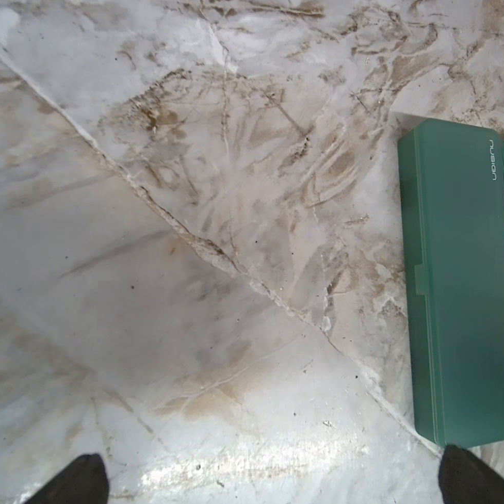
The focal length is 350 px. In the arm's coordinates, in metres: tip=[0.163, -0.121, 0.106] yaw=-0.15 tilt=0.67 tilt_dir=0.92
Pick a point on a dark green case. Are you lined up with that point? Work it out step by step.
Dark green case: pixel (453, 196)
Going straight down, the gripper lands at: (208, 391)
Error right in the image ≈ 0.148 m
Error up in the image ≈ 0.108 m
Image right, in the arm's axes = (cos(yaw), sin(yaw)) = (cos(-0.15), sin(-0.15)) = (0.989, -0.149)
Image up, in the arm's axes = (-sin(yaw), cos(yaw)) = (0.149, 0.989)
Move = error right × image right + error up × image up = 0.148 × (0.989, -0.149) + 0.108 × (0.149, 0.989) = (0.162, 0.085) m
Goal = tip + move = (0.163, -0.121) + (0.162, 0.085) = (0.325, -0.036) m
Distance to move = √(0.162² + 0.085²) = 0.183 m
Lined up (within 0.02 m)? 0.183 ≥ 0.02, so no
